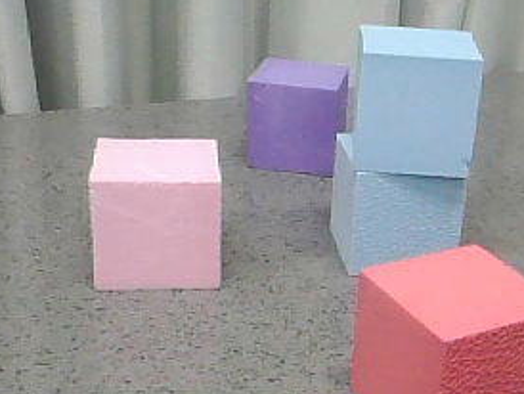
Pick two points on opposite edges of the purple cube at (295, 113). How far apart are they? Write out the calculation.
Physical size ≈ 7.5 cm
Edges: (289, 171), (301, 61)
Apparent size = √((301 − 289)² + (171 − 61)²) = 111 px
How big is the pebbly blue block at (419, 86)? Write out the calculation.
Physical size ≈ 7.4 cm
Edges: (414, 173), (423, 29)
Apparent size = √((423 − 414)² + (173 − 29)²) = 144 px
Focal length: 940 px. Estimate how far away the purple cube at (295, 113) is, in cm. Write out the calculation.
Depth = focal length × physical size ÷ apparent size = 940 × 7.5 ÷ 111 = 63.5 cm
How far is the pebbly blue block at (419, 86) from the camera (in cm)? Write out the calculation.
Depth = focal length × physical size ÷ apparent size = 940 × 7.4 ÷ 144 = 48.3 cm
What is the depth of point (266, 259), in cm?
51.2
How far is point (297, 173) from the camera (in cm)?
62.5
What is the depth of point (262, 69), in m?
0.627
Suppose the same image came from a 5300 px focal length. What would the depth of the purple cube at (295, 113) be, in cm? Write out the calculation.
Depth = focal length × physical size ÷ apparent size = 5300 × 7.5 ÷ 111 = 358.1 cm
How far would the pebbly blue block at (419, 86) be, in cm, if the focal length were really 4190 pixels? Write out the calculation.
Depth = focal length × physical size ÷ apparent size = 4190 × 7.4 ÷ 144 = 215.3 cm
